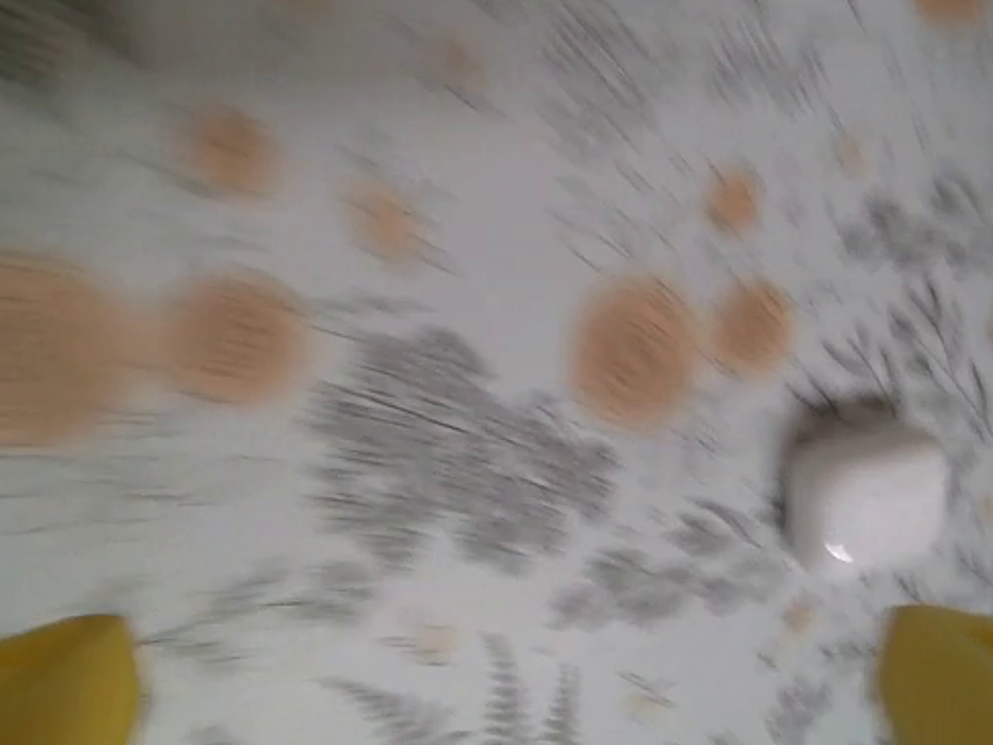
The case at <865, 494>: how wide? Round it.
5 cm
